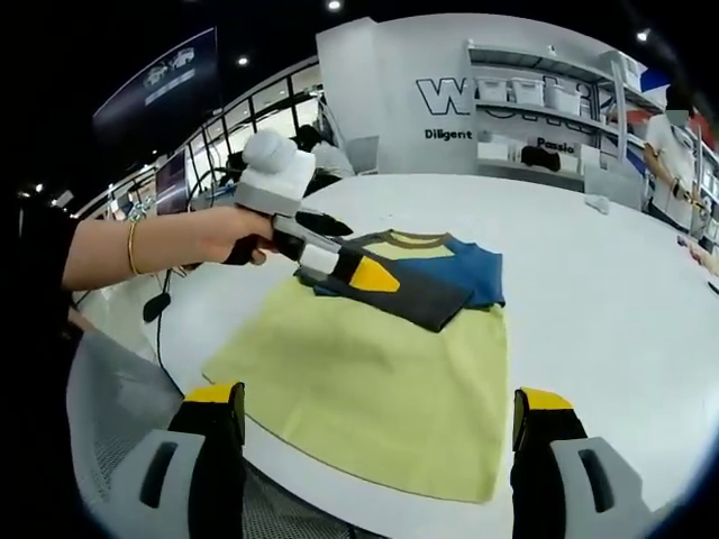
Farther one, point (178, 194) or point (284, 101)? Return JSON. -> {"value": "point (284, 101)"}
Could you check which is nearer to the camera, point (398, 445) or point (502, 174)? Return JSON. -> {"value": "point (398, 445)"}
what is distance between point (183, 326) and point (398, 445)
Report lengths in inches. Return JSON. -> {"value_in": 17.0}
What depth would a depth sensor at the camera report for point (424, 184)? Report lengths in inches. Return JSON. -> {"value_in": 33.9}
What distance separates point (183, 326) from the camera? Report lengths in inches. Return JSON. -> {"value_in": 13.6}
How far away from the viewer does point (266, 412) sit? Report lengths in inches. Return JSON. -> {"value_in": 8.2}
